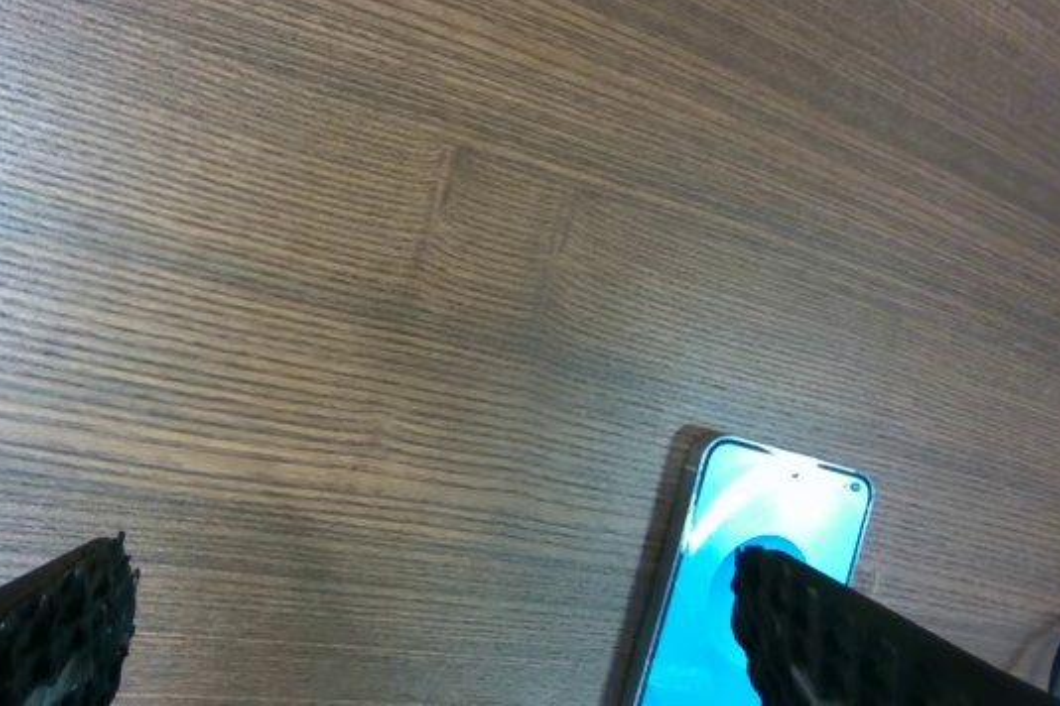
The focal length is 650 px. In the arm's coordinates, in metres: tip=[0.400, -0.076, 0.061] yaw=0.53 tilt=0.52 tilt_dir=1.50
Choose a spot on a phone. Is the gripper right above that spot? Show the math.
Phone: pixel (773, 498)
Going straight down, the gripper lands at: (354, 470)
Gap right in the image ≈ 0.130 m
Gap up in the image ≈ -0.016 m
Image right, in the arm's axes = (cos(yaw), sin(yaw)) = (cos(0.53), sin(0.53)) = (0.863, 0.506)
Image up, in the arm's axes = (-sin(yaw), cos(yaw)) = (-0.506, 0.863)
Move = gap right × image right + gap up × image up = 0.130 × (0.863, 0.506) + (-0.016) × (-0.506, 0.863) = (0.120, 0.052) m
Goal = tip + move = (0.400, -0.076) + (0.120, 0.052) = (0.520, -0.024) m
Length of the move = √(0.120² + 0.052²) = 0.131 m
Lined up (within 0.02 m)? 0.131 ≥ 0.02, so no
